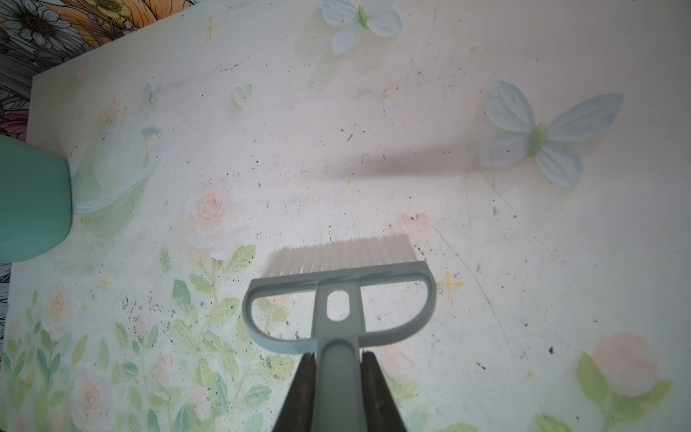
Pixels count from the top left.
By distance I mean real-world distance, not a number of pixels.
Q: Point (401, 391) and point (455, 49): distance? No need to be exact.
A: approx. 344 millimeters
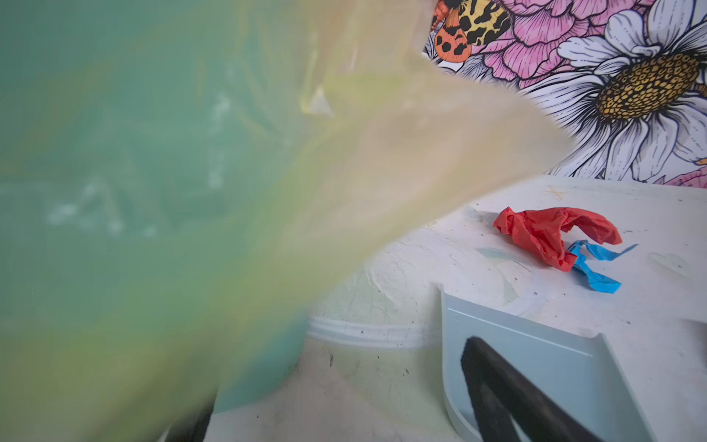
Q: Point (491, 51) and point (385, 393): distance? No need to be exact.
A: approx. 407 millimeters
